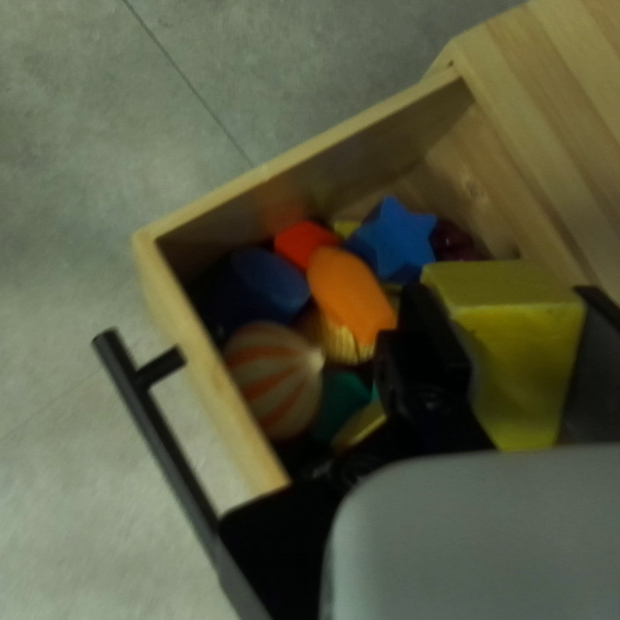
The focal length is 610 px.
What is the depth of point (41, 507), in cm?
32.8
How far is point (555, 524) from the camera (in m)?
0.071
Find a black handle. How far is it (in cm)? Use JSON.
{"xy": [165, 448], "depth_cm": 26.2}
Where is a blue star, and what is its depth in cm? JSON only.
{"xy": [394, 241], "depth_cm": 31.4}
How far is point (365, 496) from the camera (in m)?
0.078
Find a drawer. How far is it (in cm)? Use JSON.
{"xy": [307, 161], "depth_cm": 22.4}
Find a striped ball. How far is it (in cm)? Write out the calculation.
Pixel: (273, 379)
Edge pixels: (255, 323), (309, 425)
Size in pixels = sqrt((309 - 255)^2 + (425 - 323)^2) = 115 px
Actual size: about 5.3 cm
Distance from the camera = focal length * actual size / size in pixels = 610 * 5.3 / 115 = 28.1 cm
